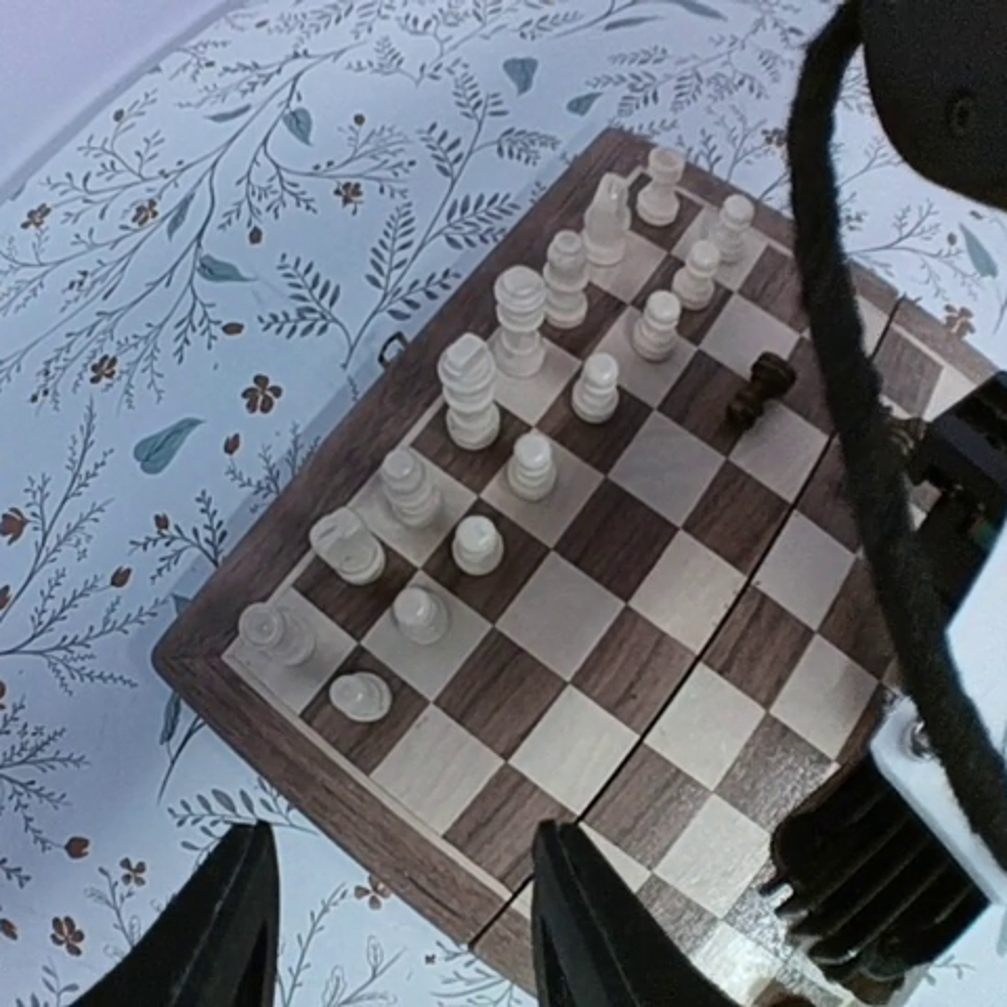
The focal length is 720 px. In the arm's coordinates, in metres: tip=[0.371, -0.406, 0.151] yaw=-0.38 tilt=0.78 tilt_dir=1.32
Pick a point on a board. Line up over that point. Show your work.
Board: at (668, 661)
Spot straight below the gripper: (457, 789)
Gap right in the picture ≈ 0.066 m
Gap up in the picture ≈ 0.037 m
Picture right, in the arm's axes = (cos(yaw), sin(yaw)) = (cos(-0.38), sin(-0.38)) = (0.929, -0.371)
Picture up, in the arm's axes = (-sin(yaw), cos(yaw)) = (0.371, 0.929)
Move = gap right * picture right + gap up * picture up = 0.066 * (0.929, -0.371) + 0.037 * (0.371, 0.929) = (0.075, 0.010) m
New position = tip + move = (0.371, -0.406) + (0.075, 0.010) = (0.446, -0.396) m
Length of the move = sqrt(0.075^2 + 0.010^2) = 0.076 m
Lined up before moving (within 0.02 m)? 0.076 >= 0.02, so no
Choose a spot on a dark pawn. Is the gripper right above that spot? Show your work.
Dark pawn: at (770, 376)
Spot straight below the gripper: (457, 789)
Gap right in the picture ≈ 0.109 m
Gap up in the picture ≈ 0.125 m
Picture right, in the arm's axes = (cos(yaw), sin(yaw)) = (cos(-0.38), sin(-0.38)) = (0.929, -0.371)
Picture up, in the arm's axes = (-sin(yaw), cos(yaw)) = (0.371, 0.929)
Move = gap right * picture right + gap up * picture up = 0.109 * (0.929, -0.371) + 0.125 * (0.371, 0.929) = (0.148, 0.076) m
New position = tip + move = (0.371, -0.406) + (0.148, 0.076) = (0.519, -0.330) m
Length of the move = sqrt(0.148^2 + 0.076^2) = 0.166 m
Lined up (within 0.02 m)? 0.166 >= 0.02, so no
